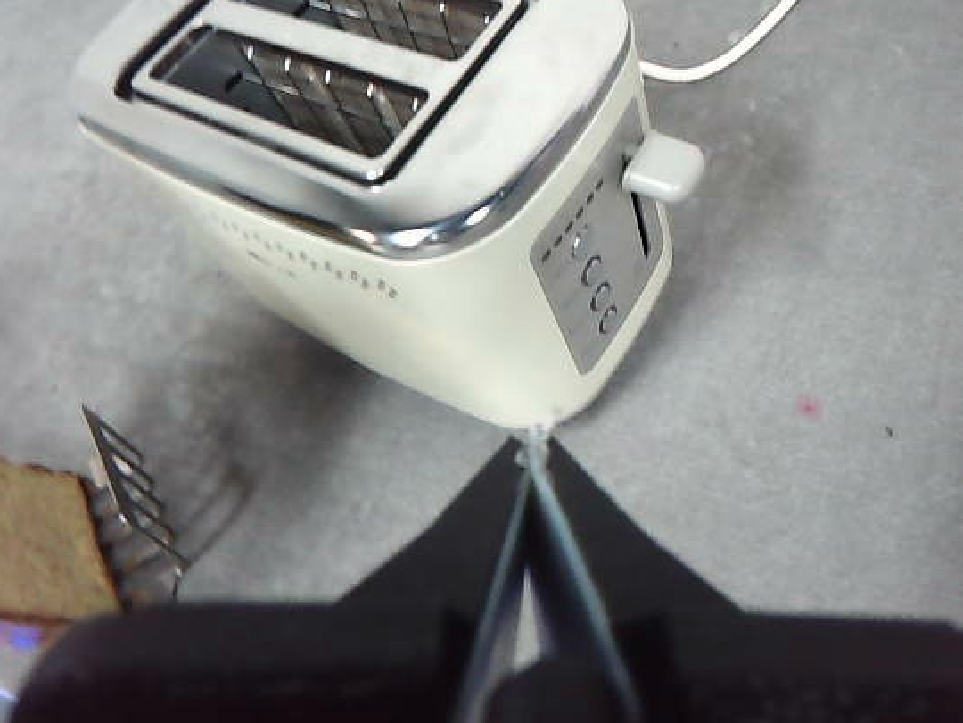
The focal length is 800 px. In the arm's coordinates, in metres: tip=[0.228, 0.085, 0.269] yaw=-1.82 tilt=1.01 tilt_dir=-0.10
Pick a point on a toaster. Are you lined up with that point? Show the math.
Toaster: pixel (407, 174)
Going straight down, the gripper lands at: (677, 709)
Offset right in the picture ~ -0.067 m
Offset up in the picture ~ 0.146 m
Picture right, in the arm's axes = (cos(yaw), sin(yaw)) = (cos(-1.82), sin(-1.82)) = (-0.247, -0.969)
Picture up, in the arm's axes = (-sin(yaw), cos(yaw)) = (0.969, -0.247)
Move = offset right * picture right + offset up * picture up = -0.067 * (-0.247, -0.969) + 0.146 * (0.969, -0.247) = (0.158, 0.029) m
Target = tip + move = (0.228, 0.085) + (0.158, 0.029) = (0.386, 0.114) m
Distance to move = sqrt(0.158**2 + 0.029**2) = 0.161 m
Lined up (within 0.02 m)? 0.161 >= 0.02, so no
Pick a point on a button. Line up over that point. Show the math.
Button: pixel (662, 166)
Going straight down, the gripper lands at: (677, 709)
Offset right in the picture ~ 0.021 m
Offset up in the picture ~ 0.172 m
Picture right, in the arm's axes = (cos(yaw), sin(yaw)) = (cos(-1.82), sin(-1.82)) = (-0.247, -0.969)
Picture up, in the arm's axes = (-sin(yaw), cos(yaw)) = (0.969, -0.247)
Move = offset right * picture right + offset up * picture up = 0.021 * (-0.247, -0.969) + 0.172 * (0.969, -0.247) = (0.161, -0.063) m
Target = tip + move = (0.228, 0.085) + (0.161, -0.063) = (0.389, 0.022) m
Distance to move = sqrt(0.161**2 + (-0.063)**2) = 0.173 m
Lined up already (within 0.02 m)? 0.173 >= 0.02, so no
